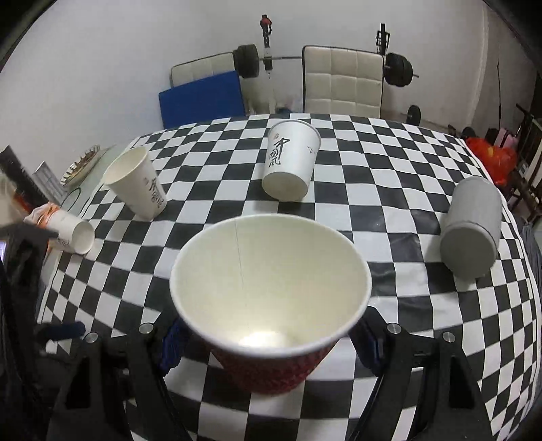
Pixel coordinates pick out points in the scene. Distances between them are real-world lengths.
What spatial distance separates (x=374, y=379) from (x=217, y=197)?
27.5cm

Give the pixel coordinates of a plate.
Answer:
(81, 165)

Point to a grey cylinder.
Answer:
(473, 226)

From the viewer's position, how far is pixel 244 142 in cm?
34.6

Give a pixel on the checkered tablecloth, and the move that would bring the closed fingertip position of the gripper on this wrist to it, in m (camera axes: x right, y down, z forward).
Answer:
[407,305], offset (0.136, 0.039, 0.035)

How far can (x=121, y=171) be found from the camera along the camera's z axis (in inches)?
8.66

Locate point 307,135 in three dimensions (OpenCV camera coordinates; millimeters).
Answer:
(47, -115, 235)

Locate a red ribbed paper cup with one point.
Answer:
(271, 370)

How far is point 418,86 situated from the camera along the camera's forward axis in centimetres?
141.1

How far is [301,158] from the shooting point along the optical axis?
8.71 inches

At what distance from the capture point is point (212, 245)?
11.3 cm

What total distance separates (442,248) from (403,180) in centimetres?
13.0

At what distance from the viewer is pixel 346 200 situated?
0.810 feet

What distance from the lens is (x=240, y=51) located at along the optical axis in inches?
46.14

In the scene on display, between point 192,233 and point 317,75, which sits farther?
point 317,75

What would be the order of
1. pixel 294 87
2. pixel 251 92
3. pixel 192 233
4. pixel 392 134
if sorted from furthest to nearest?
pixel 251 92
pixel 294 87
pixel 392 134
pixel 192 233

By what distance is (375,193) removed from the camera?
0.817ft

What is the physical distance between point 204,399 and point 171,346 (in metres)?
0.12

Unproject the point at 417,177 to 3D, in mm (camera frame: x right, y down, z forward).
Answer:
(235, -82, 262)

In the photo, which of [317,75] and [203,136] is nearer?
[203,136]

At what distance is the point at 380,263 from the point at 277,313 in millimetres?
126
